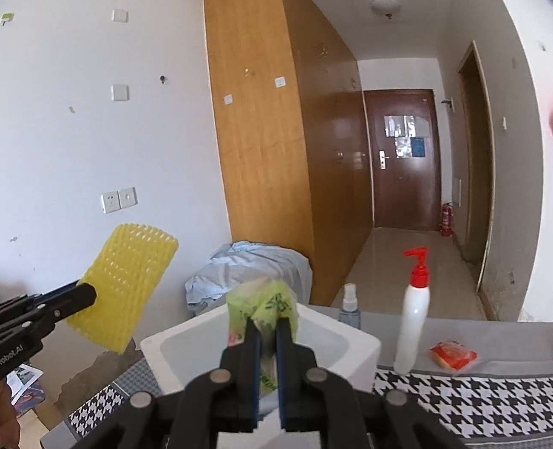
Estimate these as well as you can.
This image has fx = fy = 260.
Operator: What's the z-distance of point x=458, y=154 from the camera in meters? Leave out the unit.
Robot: 2.54
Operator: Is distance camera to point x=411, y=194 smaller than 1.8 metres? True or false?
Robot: False.
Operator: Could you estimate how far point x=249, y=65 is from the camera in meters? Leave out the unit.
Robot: 1.37
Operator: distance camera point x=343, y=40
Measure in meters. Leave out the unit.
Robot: 2.52
